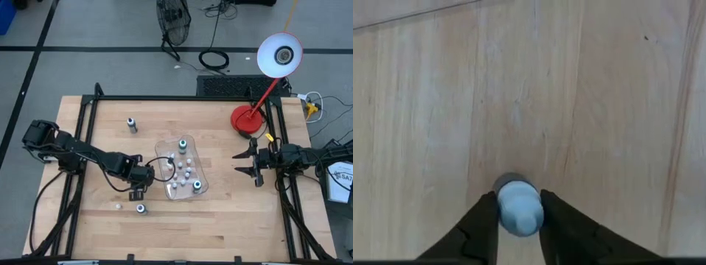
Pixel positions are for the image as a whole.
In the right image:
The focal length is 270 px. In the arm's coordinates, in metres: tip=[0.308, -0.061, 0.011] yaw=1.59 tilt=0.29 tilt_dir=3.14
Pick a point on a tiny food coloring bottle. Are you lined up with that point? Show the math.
Tiny food coloring bottle: pixel (518, 206)
Spot straight below the gripper: (515, 199)
Offset right in the picture ≈ 0.000 m
Offset up in the picture ≈ 0.001 m
Picture right, in the arm's axes = (cos(yaw), sin(yaw)) = (cos(1.59), sin(1.59)) = (-0.019, 1.000)
Picture up, in the arm's axes = (-sin(yaw), cos(yaw)) = (-1.000, -0.019)
Move = offset right * picture right + offset up * picture up = 0.000 * (-0.019, 1.000) + 0.001 * (-1.000, -0.019) = (-0.001, 0.000) m
Target = tip + move = (0.308, -0.061) + (-0.001, 0.000) = (0.307, -0.061) m
Length of the move = sqrt((-0.001)^2 + 0.000^2) = 0.001 m
Lined up (within 0.02 m)? 0.001 < 0.02, so yes
